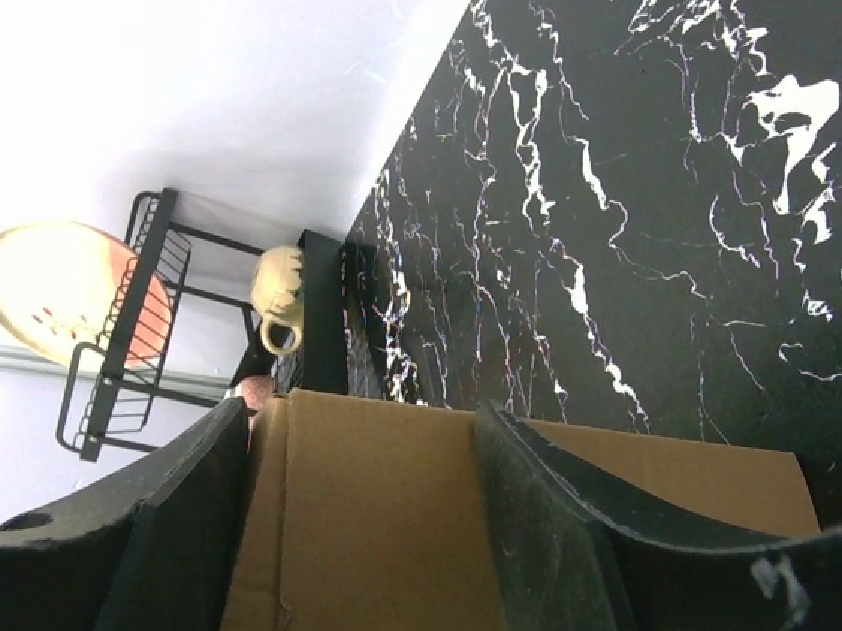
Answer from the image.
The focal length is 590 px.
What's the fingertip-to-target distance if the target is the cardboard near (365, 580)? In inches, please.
1.6

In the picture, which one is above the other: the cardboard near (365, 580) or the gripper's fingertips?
the gripper's fingertips

